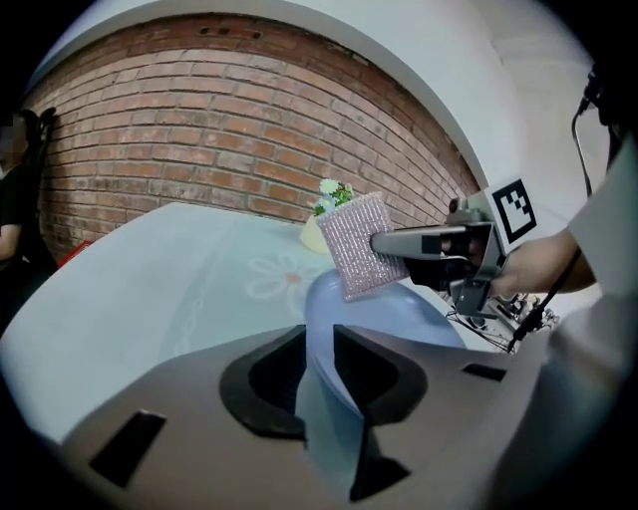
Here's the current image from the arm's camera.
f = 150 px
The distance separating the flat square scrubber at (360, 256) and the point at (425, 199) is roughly 78 cm.
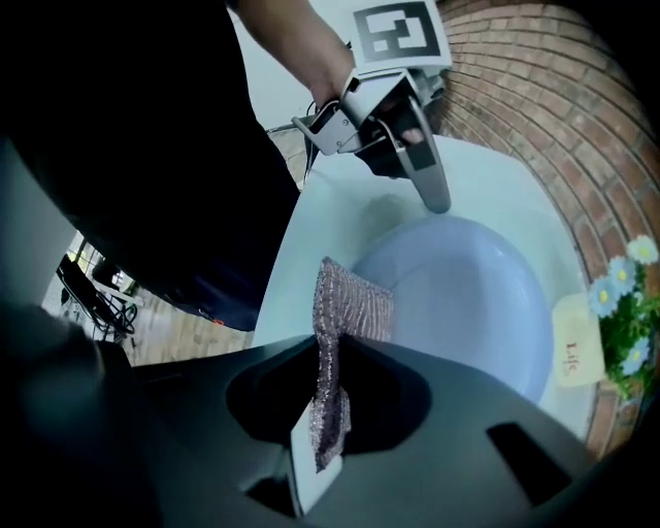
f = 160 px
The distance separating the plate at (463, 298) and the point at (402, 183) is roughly 19 cm.
